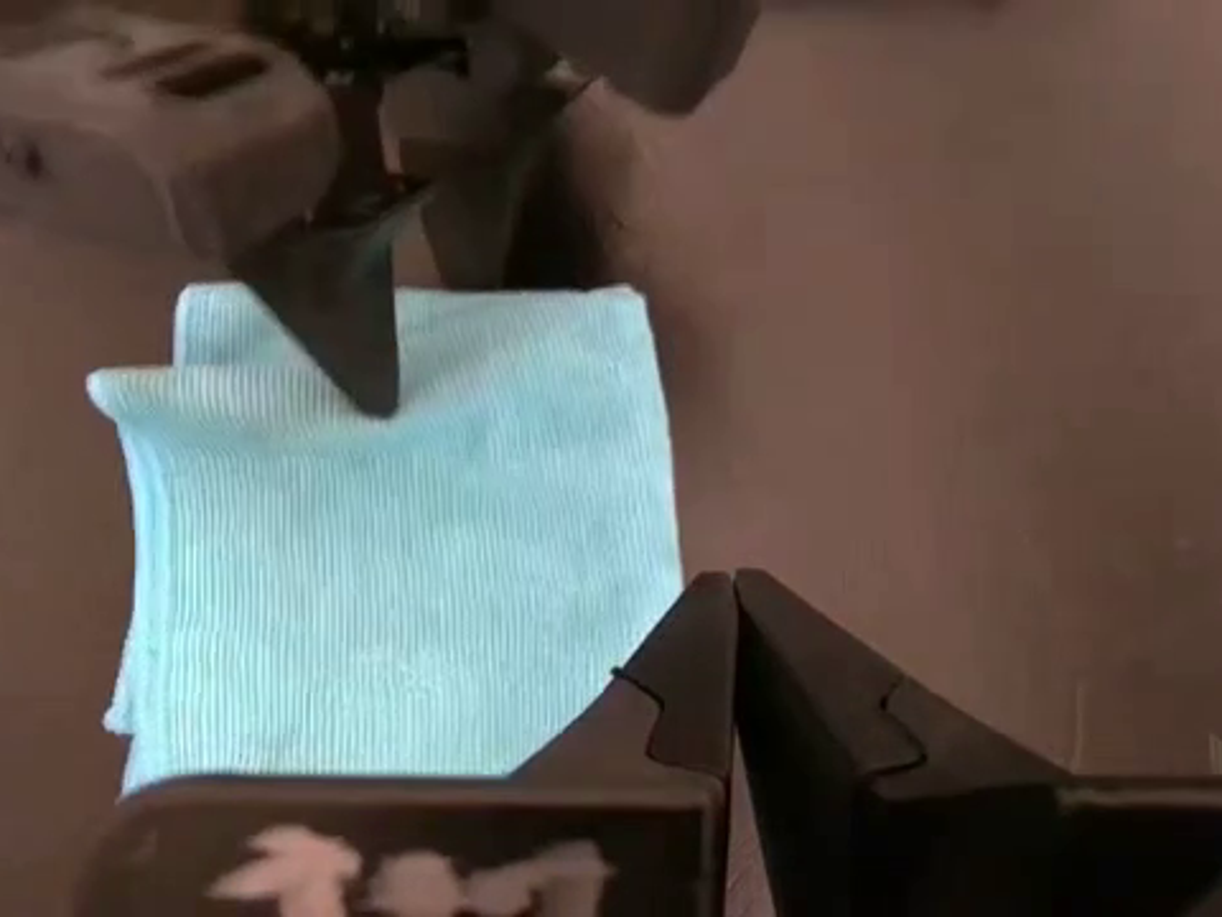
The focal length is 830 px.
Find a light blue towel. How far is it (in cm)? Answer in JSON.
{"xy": [408, 574], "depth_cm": 23.3}
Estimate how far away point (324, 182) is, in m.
0.134
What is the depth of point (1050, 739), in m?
0.226
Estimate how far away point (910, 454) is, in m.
0.246
